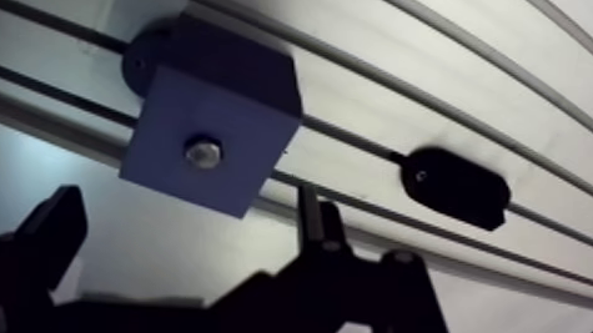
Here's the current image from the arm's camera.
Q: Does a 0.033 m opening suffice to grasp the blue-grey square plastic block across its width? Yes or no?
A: no
